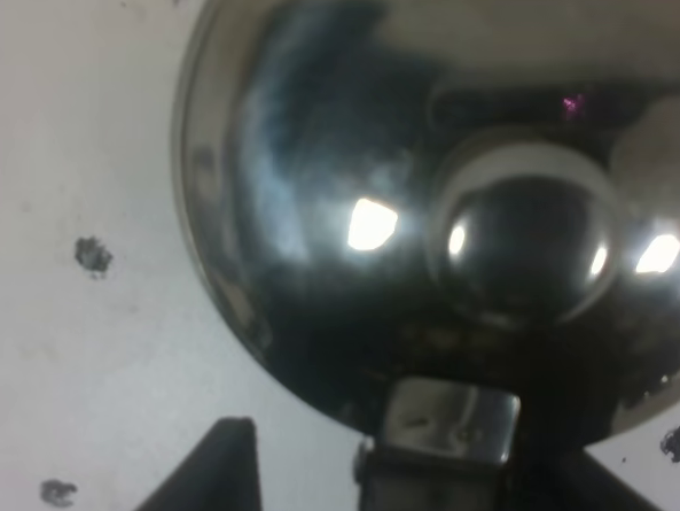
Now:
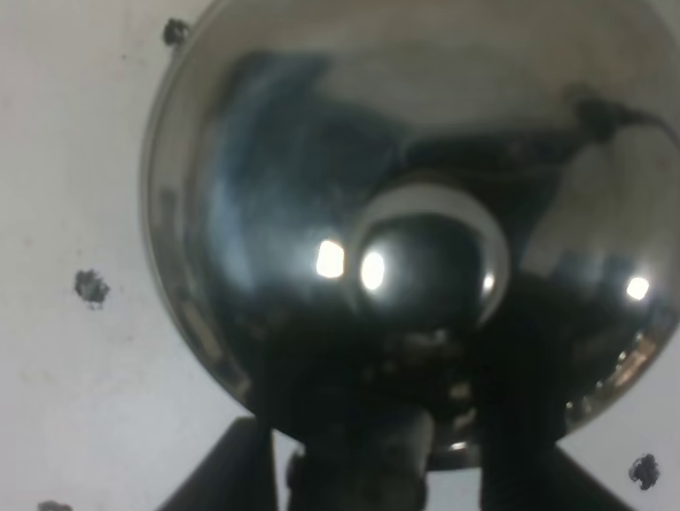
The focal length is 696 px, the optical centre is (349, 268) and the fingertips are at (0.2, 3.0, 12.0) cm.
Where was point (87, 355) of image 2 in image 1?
[90, 327]
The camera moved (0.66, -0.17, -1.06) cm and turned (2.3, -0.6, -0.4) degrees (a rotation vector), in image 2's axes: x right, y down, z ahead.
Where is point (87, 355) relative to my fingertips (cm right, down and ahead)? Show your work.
Match in image 1: (90, 327)
Lens distortion: small
Corrected for the turn = (90, 327) rotated by (-2.3, 0.6, 0.4) degrees = (97, 353)
Shift in x = 97 - 87 = 10 px
Pixels from centre = 97 - 349 = -252 px
Depth = (focal length × move right - pixels from centre × move ahead) / shift = (696 × 0.66 - (-252) × (-1.06)) / 10 = (459.36 - 267.12) / 10 = 192.24 / 10 = 19.2 cm
Right of the camera = (x - centre x) × depth / focal length = (87 - 349) × 19.2 / 696 = -7.2 cm
Down from the camera = (y - centre y) × depth / focal length = (355 - 268) × 19.2 / 696 = 2.4 cm
Offset = (right, down, depth) - fingertips = (-7.2, 2.4, 19.2) - (0.2, 3.0, 12.0) = (-7.4, -0.6, 7.2) cm
Between the fingers? no
